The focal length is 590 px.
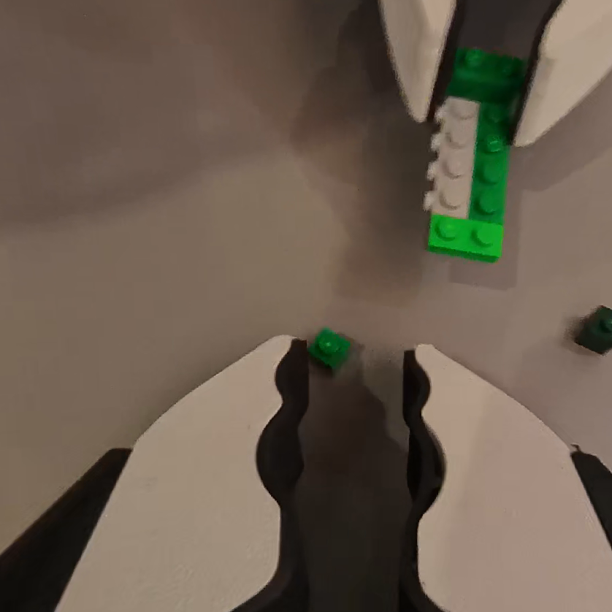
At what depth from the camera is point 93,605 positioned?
0.219ft

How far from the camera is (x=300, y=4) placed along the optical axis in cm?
19.5

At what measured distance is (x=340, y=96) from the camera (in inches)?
7.17

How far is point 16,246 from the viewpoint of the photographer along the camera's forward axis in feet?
0.567

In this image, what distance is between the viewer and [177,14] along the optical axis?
0.197m

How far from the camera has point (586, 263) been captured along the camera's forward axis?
0.158m

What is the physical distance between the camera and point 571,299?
15.4 cm

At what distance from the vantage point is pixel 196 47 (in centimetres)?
19.2

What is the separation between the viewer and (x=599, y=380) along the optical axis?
146 mm
